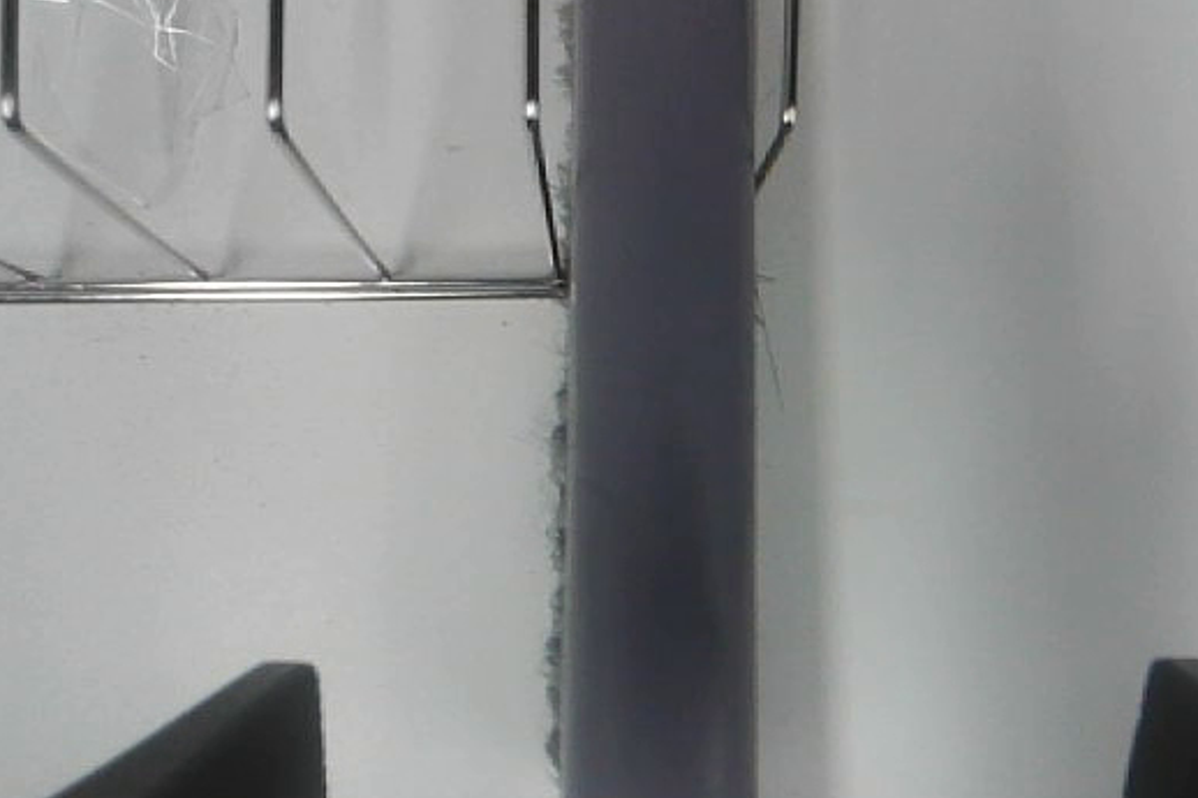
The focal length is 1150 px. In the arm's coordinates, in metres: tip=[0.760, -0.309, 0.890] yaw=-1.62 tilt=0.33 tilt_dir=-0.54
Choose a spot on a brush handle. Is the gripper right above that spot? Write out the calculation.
Brush handle: at (662, 528)
Going straight down, the gripper lands at: (674, 639)
Error right in the picture ≈ -0.002 m
Error up in the picture ≈ 0.015 m
Picture right, in the arm's axes = (cos(yaw), sin(yaw)) = (cos(-1.62), sin(-1.62)) = (-0.049, -0.999)
Picture up, in the arm's axes = (-sin(yaw), cos(yaw)) = (0.999, -0.049)
Move = error right × picture right + error up × picture up = -0.002 × (-0.049, -0.999) + 0.015 × (0.999, -0.049) = (0.015, 0.001) m
Target = tip + move = (0.760, -0.309) + (0.015, 0.001) = (0.775, -0.308) m
Distance to move = √(0.015² + 0.001²) = 0.015 m
Lined up (within 0.02 m)? 0.015 < 0.02, so yes
